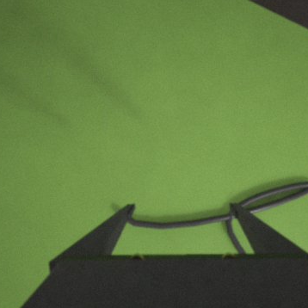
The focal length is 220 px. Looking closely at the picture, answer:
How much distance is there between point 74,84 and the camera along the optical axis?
26.4 cm

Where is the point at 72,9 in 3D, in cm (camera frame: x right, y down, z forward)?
(-10.2, -18.3, 29.5)

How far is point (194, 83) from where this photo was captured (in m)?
0.259

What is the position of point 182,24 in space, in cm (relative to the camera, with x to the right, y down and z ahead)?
(3.8, -16.7, 28.3)

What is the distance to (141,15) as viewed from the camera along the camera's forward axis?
28.9 cm

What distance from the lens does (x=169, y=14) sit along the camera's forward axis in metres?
0.288

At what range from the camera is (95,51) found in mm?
276

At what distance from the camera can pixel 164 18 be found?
287 millimetres

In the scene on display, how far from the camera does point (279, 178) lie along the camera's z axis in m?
0.223

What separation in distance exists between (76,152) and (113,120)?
5.1 centimetres

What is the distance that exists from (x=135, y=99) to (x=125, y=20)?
0.113 meters

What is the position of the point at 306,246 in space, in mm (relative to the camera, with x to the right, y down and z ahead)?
(151, 92, 204)

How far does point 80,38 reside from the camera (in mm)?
281

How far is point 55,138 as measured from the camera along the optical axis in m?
0.247
